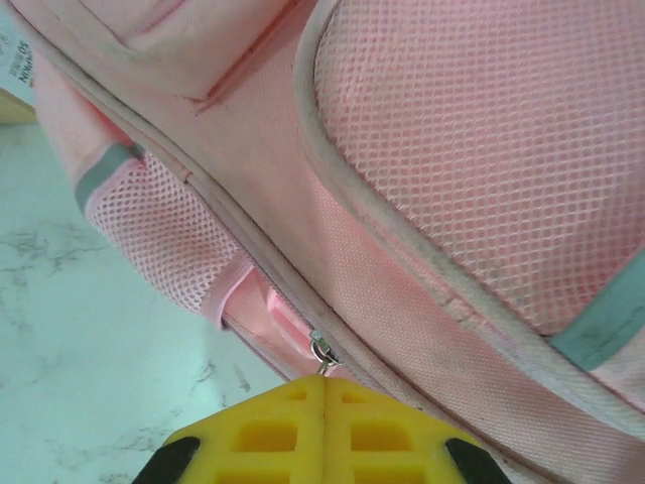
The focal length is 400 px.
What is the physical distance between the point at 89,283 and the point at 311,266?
21.0 centimetres

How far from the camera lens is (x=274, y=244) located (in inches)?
4.66

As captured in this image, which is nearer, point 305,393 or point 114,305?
point 305,393

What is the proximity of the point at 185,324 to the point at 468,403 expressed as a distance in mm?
176

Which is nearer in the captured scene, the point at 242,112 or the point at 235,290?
the point at 242,112

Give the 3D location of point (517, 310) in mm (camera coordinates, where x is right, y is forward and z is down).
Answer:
(38, 77, 13)

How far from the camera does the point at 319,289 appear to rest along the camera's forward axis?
0.115 metres

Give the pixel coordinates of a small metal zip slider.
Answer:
[323, 349]

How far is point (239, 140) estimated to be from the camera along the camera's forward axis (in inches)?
4.68

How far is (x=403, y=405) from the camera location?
0.247ft

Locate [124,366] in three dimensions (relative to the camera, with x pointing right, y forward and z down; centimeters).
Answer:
(-11.9, 23.7, 7.3)

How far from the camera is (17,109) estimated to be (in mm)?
294

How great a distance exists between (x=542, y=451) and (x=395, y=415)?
0.051 metres

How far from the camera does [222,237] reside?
0.552ft

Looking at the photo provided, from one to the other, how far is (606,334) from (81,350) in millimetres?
275

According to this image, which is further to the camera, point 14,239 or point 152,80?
point 14,239

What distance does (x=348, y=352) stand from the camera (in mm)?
110

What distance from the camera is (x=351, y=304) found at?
0.110 meters
